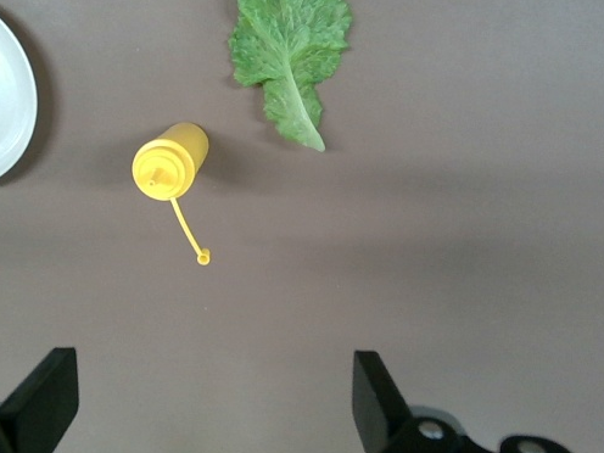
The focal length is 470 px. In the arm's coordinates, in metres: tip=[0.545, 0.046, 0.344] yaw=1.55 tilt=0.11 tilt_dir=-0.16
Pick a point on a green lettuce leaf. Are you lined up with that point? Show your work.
Green lettuce leaf: at (287, 38)
Spot straight below the gripper: (242, 172)
Offset right in the image ~ 0.045 m
Offset up in the image ~ 0.134 m
Image right, in the arm's axes = (cos(yaw), sin(yaw)) = (cos(1.55), sin(1.55)) = (0.021, 1.000)
Image up, in the arm's axes = (-sin(yaw), cos(yaw)) = (-1.000, 0.021)
Move = offset right * image right + offset up * image up = 0.045 * (0.021, 1.000) + 0.134 * (-1.000, 0.021) = (-0.133, 0.048) m
Target = tip + move = (0.545, 0.046) + (-0.133, 0.048) = (0.412, 0.094) m
Distance to move = sqrt((-0.133)**2 + 0.048**2) = 0.141 m
Lined up (within 0.02 m)? 0.141 >= 0.02, so no
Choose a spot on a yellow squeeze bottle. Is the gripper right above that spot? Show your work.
Yellow squeeze bottle: at (169, 163)
Spot straight below the gripper: (242, 172)
Offset right in the image ~ -0.050 m
Offset up in the image ~ 0.035 m
Image right, in the arm's axes = (cos(yaw), sin(yaw)) = (cos(1.55), sin(1.55)) = (0.021, 1.000)
Image up, in the arm's axes = (-sin(yaw), cos(yaw)) = (-1.000, 0.021)
Move = offset right * image right + offset up * image up = -0.050 * (0.021, 1.000) + 0.035 * (-1.000, 0.021) = (-0.036, -0.049) m
Target = tip + move = (0.545, 0.046) + (-0.036, -0.049) = (0.509, -0.003) m
Distance to move = sqrt((-0.036)**2 + (-0.049)**2) = 0.061 m
Lined up (within 0.02 m)? 0.061 >= 0.02, so no
